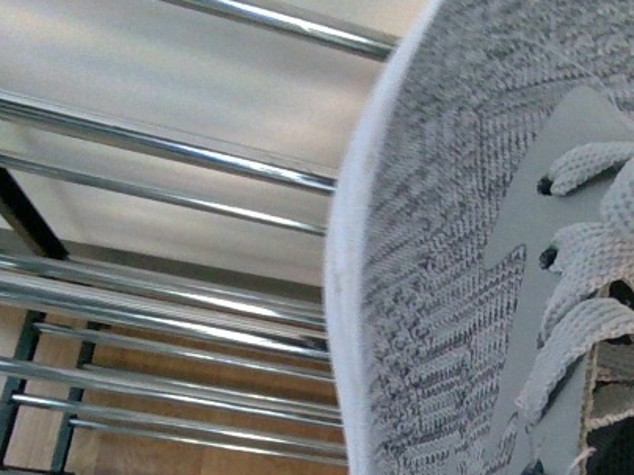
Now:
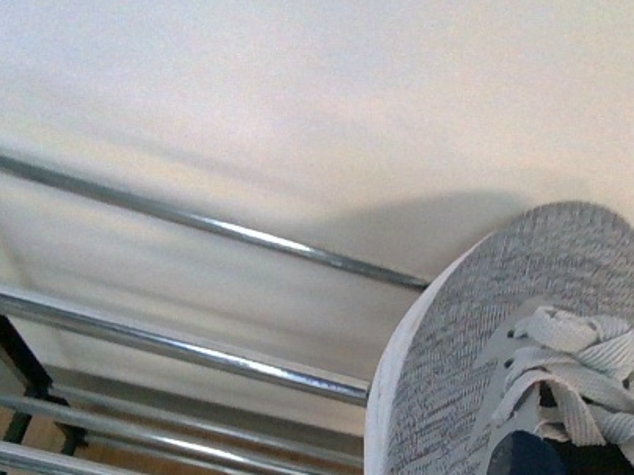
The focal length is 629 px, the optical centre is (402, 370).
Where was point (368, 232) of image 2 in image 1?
hidden
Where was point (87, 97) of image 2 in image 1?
out of view
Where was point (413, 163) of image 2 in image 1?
out of view
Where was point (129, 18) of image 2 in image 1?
out of view
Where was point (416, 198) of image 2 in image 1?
out of view
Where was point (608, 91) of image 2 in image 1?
out of view
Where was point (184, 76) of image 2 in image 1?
out of view
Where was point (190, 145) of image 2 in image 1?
out of view
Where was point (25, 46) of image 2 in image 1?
out of view
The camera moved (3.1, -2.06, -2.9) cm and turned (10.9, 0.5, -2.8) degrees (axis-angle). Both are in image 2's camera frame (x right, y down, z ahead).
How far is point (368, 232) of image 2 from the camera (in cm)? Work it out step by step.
In image 1: hidden, so can't triangulate
Estimated depth ≈ 32.0 cm
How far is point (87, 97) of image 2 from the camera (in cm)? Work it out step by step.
In image 1: out of view, so can't triangulate
Estimated depth ≈ 27.8 cm
